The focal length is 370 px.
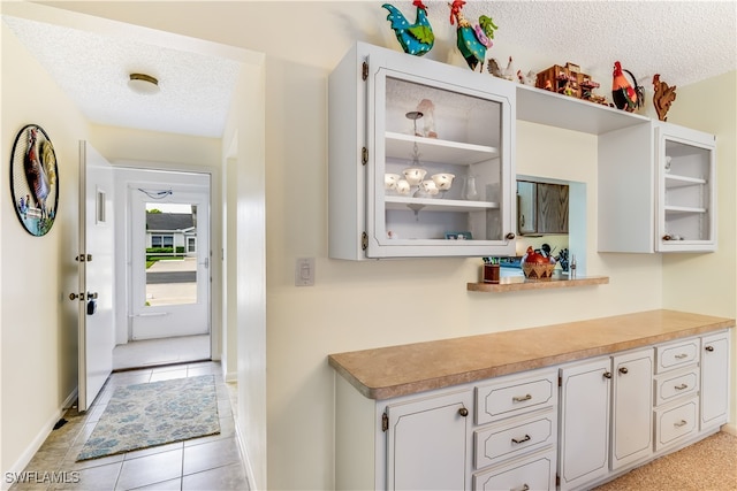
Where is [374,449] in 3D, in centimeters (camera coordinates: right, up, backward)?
(2, -74, -133)

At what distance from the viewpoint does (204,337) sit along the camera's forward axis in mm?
4988

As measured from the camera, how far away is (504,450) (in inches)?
62.4

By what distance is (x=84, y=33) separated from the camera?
2031mm

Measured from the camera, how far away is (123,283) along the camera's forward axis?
4609 mm

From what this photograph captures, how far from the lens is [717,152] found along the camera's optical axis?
104 inches

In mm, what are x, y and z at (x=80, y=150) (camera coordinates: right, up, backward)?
(-2173, 720, -2756)

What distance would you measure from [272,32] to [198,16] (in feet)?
0.96

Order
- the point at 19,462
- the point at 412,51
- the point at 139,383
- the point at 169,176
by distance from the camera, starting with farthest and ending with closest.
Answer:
1. the point at 169,176
2. the point at 139,383
3. the point at 19,462
4. the point at 412,51

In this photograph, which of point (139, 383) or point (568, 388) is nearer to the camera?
point (568, 388)

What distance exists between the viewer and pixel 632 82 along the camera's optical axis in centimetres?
250

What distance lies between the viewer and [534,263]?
2279mm

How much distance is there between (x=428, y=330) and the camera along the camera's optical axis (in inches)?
76.3

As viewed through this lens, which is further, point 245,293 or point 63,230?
point 63,230

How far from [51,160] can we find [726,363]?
4835mm

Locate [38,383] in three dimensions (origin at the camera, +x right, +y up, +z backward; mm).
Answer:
(-2117, -887, -2348)

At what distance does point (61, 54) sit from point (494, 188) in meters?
2.67

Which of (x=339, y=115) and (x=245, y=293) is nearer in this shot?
(x=339, y=115)

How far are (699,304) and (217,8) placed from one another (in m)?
3.59

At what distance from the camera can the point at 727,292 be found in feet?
8.50

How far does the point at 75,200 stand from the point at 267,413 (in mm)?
2678

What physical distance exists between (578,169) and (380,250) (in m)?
1.82

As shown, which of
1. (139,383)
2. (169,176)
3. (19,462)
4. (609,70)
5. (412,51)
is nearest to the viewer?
(412,51)
